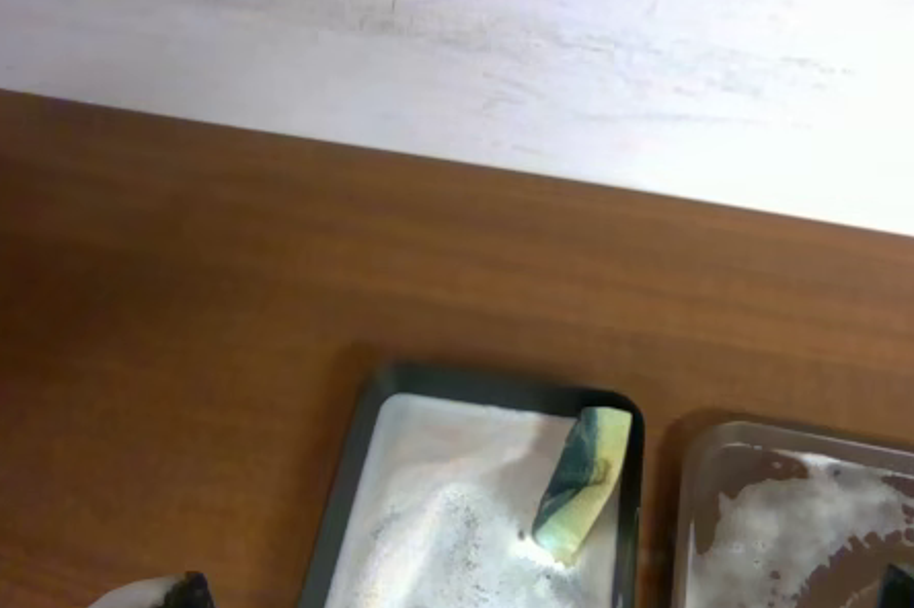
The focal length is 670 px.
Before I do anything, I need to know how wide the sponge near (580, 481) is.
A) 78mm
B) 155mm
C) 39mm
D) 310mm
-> C)
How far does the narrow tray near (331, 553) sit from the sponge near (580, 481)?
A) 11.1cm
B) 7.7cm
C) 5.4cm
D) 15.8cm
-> D)
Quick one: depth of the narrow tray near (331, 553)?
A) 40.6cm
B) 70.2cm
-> A)
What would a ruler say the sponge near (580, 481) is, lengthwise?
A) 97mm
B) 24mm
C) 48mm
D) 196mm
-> A)
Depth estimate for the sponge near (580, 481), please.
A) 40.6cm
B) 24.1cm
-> A)
